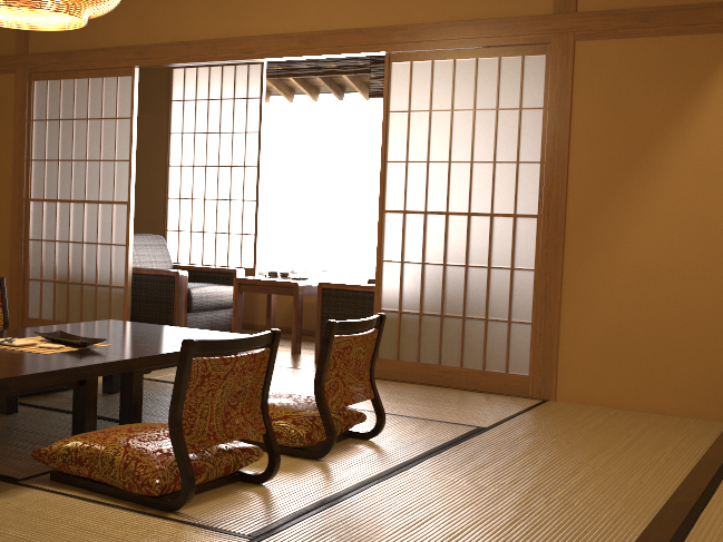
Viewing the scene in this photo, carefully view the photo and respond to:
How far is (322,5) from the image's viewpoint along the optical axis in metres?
6.03

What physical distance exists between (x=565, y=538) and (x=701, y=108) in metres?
2.85

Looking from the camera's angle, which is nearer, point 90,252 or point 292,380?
point 292,380

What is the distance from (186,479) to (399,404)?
224 cm

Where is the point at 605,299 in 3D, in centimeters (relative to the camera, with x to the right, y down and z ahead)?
(128, 15, 533)

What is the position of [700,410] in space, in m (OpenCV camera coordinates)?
(1.70, 0.70, 5.14)

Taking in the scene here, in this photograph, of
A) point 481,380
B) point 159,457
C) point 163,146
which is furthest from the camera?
point 163,146

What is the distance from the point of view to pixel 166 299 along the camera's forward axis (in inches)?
277

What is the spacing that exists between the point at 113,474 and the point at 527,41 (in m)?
3.47

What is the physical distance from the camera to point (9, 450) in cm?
368

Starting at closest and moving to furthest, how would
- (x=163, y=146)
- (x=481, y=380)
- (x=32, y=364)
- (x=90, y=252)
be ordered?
(x=32, y=364) < (x=481, y=380) < (x=163, y=146) < (x=90, y=252)

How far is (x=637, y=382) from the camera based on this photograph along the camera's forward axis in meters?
5.27

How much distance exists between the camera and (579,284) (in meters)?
5.38

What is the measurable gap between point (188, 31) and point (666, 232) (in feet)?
10.8

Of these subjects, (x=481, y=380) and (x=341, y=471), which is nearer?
(x=341, y=471)

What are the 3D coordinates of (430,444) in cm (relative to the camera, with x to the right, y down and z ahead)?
(29, 73, 420)

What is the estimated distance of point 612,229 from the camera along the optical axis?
5305 millimetres

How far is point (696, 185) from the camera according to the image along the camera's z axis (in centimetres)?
512

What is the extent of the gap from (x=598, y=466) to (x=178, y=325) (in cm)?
380

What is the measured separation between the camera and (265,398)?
134 inches

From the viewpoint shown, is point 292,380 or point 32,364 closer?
point 32,364

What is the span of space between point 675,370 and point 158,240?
168 inches

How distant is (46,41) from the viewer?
704 centimetres
